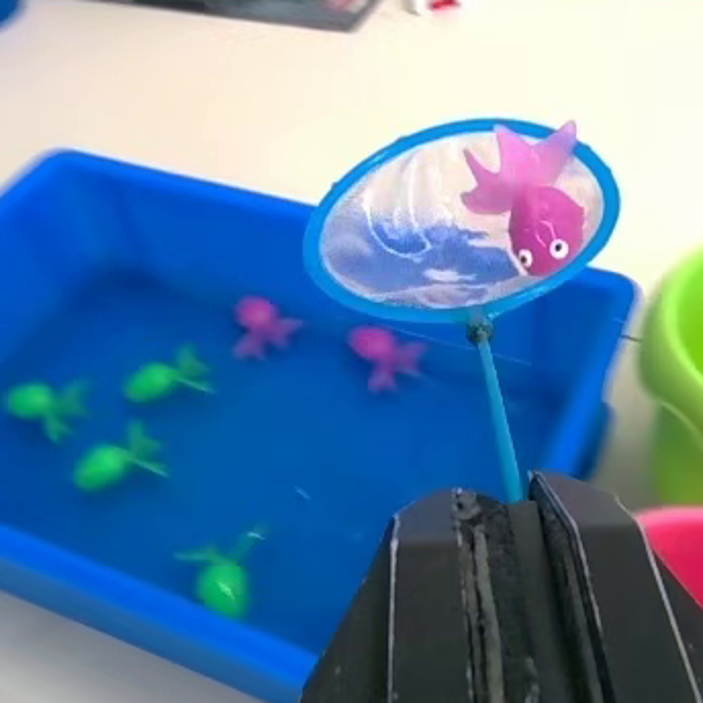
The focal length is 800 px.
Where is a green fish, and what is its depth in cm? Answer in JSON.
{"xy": [31, 401], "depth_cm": 35.9}
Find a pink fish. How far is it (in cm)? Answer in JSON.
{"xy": [544, 227], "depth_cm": 19.6}
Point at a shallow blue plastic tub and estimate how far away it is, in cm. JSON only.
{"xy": [101, 264], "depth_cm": 40.9}
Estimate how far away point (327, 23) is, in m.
0.614
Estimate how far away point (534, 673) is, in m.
0.064
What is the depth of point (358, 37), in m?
0.595
